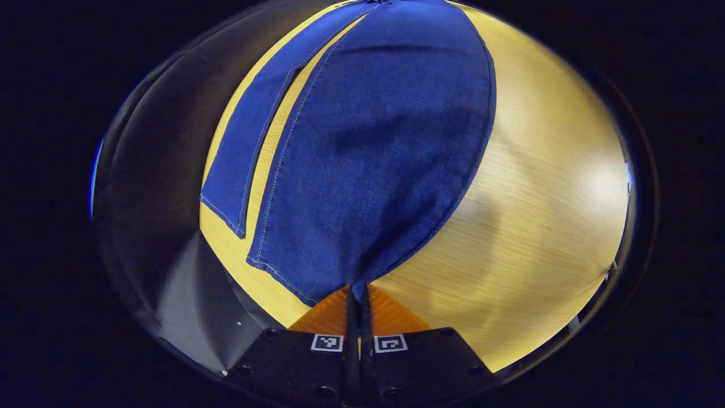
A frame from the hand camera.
farthest of the spot at pixel (440,271) and the spot at pixel (295,135): spot at pixel (295,135)
farthest of the spot at pixel (268,267) and the spot at pixel (502,207): spot at pixel (268,267)
farthest of the spot at pixel (260,148) and the spot at pixel (399,264): spot at pixel (260,148)
point-to-point distance the spot at pixel (440,271)–the spot at pixel (268,267) (cm): 19
the spot at pixel (502,207) → the spot at pixel (260,148) length (cm): 26
the spot at pixel (391,192) depth (cm): 12
d(the spot at pixel (399,264), the spot at pixel (391,192)) (cm): 6
